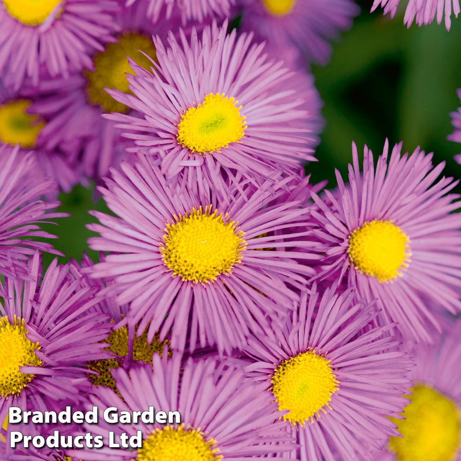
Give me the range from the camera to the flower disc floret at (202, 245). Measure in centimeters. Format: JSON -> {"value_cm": 15.6}
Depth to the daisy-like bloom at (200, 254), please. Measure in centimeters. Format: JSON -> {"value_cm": 15.5}
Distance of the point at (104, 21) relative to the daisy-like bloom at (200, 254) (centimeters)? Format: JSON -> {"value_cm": 5.8}
